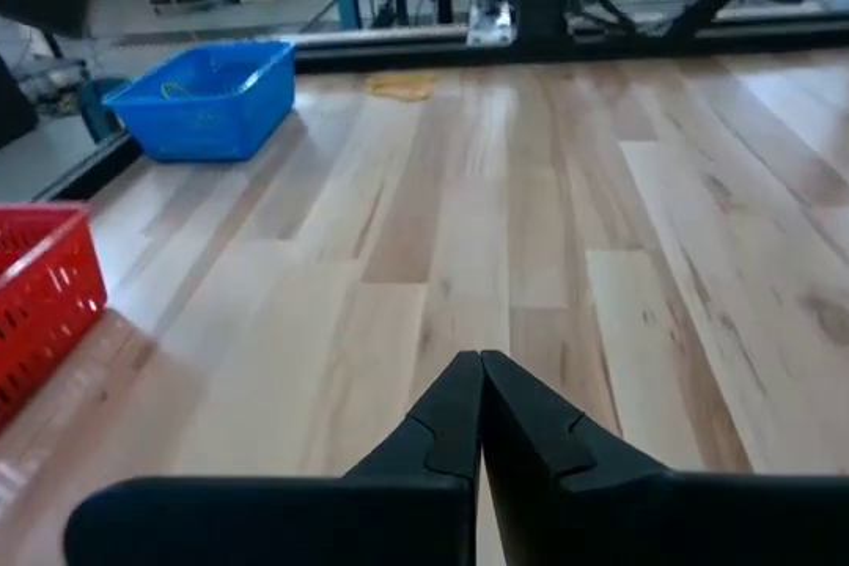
**Tapping the blue basket at (202, 110) on its right edge sends it which way, toward the centre or away from the centre of the image?
(A) away from the centre
(B) toward the centre**
(A) away from the centre

**Which side of the frame should the arm head for if it wants to touch the blue basket at (202, 110): left or right?
(A) left
(B) right**
(A) left

